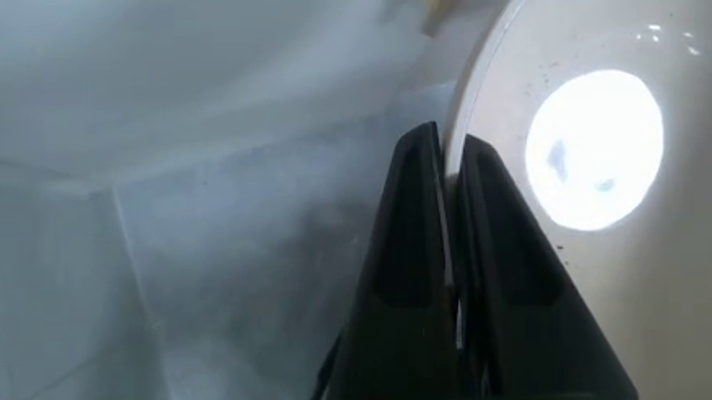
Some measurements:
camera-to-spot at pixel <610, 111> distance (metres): 0.155
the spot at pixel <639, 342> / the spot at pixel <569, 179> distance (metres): 0.054
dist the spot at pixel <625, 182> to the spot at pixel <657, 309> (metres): 0.041
